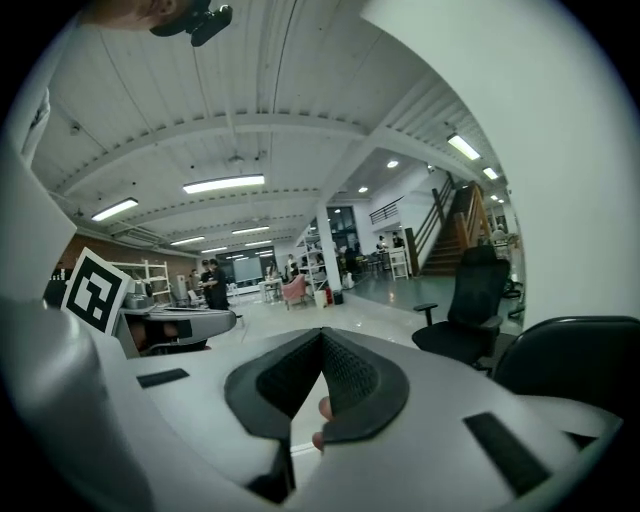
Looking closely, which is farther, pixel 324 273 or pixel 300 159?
pixel 324 273

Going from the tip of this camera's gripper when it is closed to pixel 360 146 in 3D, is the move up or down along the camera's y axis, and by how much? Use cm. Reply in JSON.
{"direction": "up", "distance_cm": 166.8}

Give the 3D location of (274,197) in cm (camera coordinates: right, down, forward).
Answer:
(-112.7, -132.1, 329.1)

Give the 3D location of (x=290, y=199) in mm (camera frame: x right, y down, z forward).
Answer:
(-779, -1310, 3440)

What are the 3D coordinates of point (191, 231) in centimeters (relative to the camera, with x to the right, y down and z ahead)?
(-420.8, -73.8, 391.9)

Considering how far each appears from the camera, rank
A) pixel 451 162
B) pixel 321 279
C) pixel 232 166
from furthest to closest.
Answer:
pixel 321 279 > pixel 451 162 > pixel 232 166

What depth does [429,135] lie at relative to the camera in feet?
6.178

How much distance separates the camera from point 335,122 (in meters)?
1.574

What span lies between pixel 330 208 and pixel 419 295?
11.839 ft

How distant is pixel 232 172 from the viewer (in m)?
2.200

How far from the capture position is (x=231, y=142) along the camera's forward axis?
1.587 meters

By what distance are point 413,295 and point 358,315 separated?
1.072 meters

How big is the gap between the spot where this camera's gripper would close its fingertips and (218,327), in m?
0.112

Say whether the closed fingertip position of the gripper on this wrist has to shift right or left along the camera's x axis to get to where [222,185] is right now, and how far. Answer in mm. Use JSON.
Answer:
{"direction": "left", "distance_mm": 1442}

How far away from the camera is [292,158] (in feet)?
7.492

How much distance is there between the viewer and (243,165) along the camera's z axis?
2112 millimetres

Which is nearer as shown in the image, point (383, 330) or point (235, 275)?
point (383, 330)

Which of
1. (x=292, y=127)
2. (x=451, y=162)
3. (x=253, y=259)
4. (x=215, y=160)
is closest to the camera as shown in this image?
(x=292, y=127)

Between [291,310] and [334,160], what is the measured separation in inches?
143.57

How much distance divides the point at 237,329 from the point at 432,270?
185.16 inches

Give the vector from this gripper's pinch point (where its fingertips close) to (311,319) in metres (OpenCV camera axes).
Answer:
(-0.237, 1.293, 2.882)

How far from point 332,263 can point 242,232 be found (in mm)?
3175

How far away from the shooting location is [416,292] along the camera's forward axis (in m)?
2.415

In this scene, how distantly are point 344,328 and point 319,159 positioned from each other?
115.83 inches

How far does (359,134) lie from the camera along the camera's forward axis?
5.506 feet

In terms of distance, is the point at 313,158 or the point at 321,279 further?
the point at 321,279

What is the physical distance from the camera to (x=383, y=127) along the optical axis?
5.151ft
